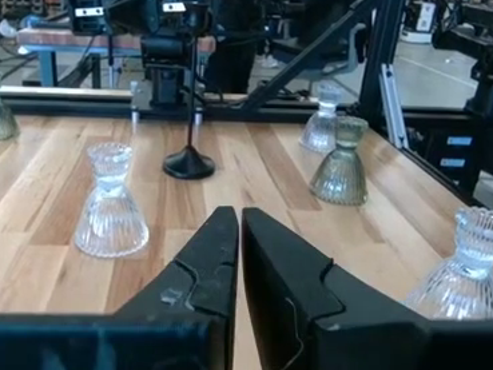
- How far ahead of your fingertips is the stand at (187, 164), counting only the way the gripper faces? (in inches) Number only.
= 16.8
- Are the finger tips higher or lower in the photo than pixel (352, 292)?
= higher
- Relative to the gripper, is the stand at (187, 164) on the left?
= yes
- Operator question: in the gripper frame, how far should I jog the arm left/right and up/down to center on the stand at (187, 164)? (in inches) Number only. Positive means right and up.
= (-1.1, -5.6)
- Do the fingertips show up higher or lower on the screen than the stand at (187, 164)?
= lower
